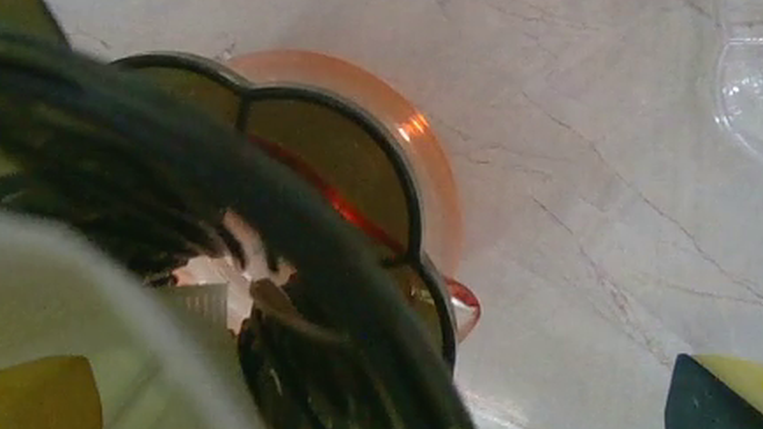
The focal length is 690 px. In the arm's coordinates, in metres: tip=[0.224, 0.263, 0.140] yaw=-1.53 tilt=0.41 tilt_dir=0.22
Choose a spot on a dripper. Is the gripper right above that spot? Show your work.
Dripper: pixel (313, 217)
Going straight down, the gripper lands at: (414, 220)
Gap right in the image ≈ -0.002 m
Gap up in the image ≈ 0.031 m
Image right, in the arm's axes = (cos(yaw), sin(yaw)) = (cos(-1.53), sin(-1.53)) = (0.041, -0.999)
Image up, in the arm's axes = (-sin(yaw), cos(yaw)) = (0.999, 0.041)
Move = gap right * image right + gap up * image up = -0.002 * (0.041, -0.999) + 0.031 * (0.999, 0.041) = (0.031, 0.003) m
New position = tip + move = (0.224, 0.263) + (0.031, 0.003) = (0.255, 0.266) m
Length of the move = sqrt(0.031^2 + 0.003^2) = 0.031 m
Lined up (within 0.02 m)? 0.031 >= 0.02, so no
